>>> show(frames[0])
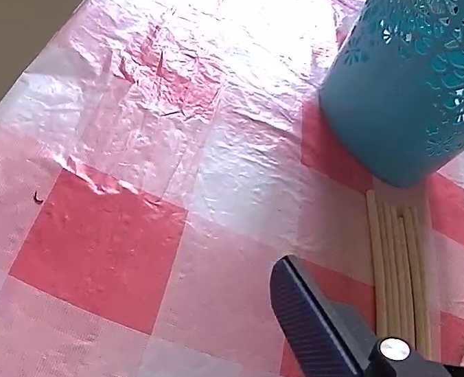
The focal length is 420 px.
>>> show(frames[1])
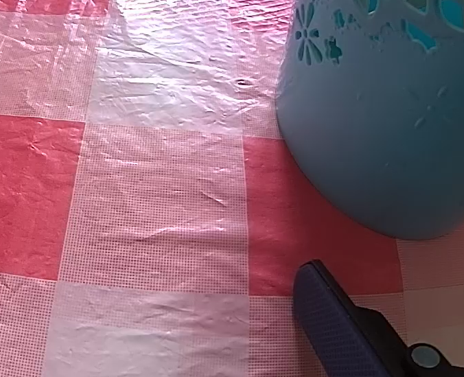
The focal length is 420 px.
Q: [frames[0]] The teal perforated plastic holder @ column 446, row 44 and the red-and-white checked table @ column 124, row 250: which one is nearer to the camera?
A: the red-and-white checked table
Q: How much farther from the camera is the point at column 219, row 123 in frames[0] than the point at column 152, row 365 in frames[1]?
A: 10.9 centimeters
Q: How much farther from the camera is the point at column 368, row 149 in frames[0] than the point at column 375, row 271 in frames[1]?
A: 11.2 centimeters
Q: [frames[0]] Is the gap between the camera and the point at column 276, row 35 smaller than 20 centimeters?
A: no
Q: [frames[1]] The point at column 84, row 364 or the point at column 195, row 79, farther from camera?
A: the point at column 195, row 79
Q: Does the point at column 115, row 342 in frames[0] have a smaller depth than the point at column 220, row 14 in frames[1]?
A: yes
